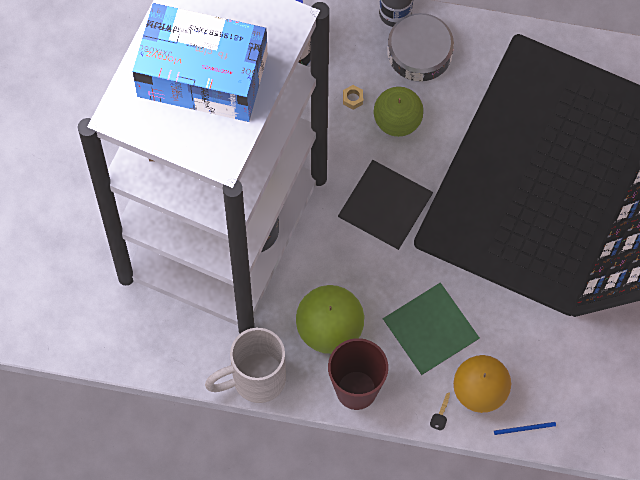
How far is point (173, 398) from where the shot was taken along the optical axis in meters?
2.63

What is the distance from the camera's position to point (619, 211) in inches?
105.25

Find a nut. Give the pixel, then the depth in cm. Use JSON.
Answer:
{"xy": [353, 91], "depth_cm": 274.5}

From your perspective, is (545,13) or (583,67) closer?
(583,67)

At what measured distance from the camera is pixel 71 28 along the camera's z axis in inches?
109.52

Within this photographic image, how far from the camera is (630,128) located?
2.72 m

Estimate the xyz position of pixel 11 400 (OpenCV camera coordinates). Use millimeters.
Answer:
(-502, 261, 3460)

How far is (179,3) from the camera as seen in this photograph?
2256 millimetres

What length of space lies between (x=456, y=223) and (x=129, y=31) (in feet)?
1.65

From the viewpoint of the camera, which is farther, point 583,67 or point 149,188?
point 583,67

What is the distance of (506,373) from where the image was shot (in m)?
2.57

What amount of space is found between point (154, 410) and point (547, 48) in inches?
40.85

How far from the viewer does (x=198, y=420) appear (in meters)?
3.45

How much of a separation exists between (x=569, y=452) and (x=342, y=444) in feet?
2.92

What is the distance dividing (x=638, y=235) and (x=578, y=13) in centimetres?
118.9

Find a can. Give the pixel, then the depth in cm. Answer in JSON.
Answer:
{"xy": [420, 47], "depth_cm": 273.5}

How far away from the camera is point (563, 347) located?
8.647ft

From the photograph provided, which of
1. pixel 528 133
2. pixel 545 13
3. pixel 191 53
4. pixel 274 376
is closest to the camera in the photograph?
pixel 191 53

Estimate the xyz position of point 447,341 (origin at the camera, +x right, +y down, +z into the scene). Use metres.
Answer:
(0.158, 0.126, 2.636)
